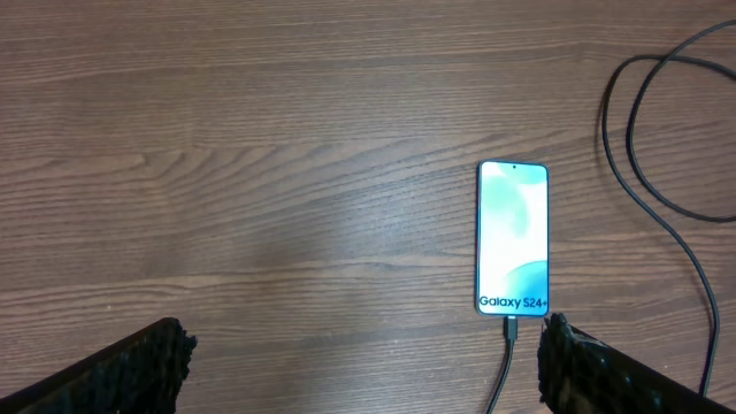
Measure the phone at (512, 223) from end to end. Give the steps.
True size ≈ 15.7 cm
Edge pixels: (512, 162), (512, 315)
Size in the image = 315 - 162 = 153 px
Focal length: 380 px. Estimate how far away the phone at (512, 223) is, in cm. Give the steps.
Distance from the camera = focal length × true size / size in the image = 380 × 15.7 / 153 = 39.0 cm
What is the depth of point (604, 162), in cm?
41.2
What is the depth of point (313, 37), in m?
0.401
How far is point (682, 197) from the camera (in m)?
0.415
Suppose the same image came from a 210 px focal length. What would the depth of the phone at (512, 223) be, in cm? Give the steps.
Distance from the camera = focal length × true size / size in the image = 210 × 15.7 / 153 = 21.5 cm
